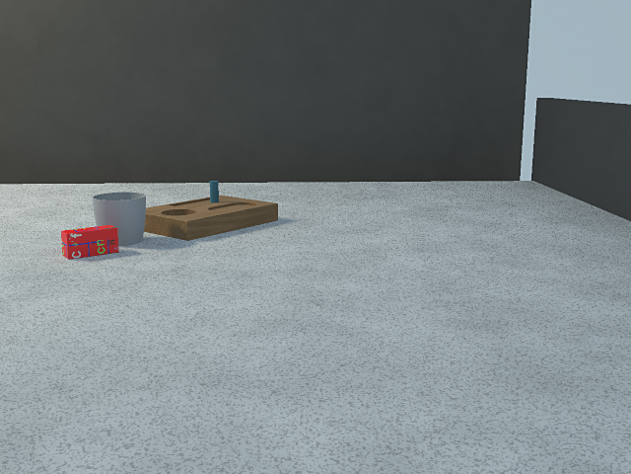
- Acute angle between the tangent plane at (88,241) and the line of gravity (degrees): 0
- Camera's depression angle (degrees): 12
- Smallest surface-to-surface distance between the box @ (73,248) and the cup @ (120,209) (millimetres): 11
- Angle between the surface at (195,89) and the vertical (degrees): 0
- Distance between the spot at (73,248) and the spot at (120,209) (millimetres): 73
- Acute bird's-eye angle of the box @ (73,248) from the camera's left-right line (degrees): 36
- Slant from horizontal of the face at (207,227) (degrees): 90
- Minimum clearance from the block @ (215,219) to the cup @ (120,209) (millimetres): 23
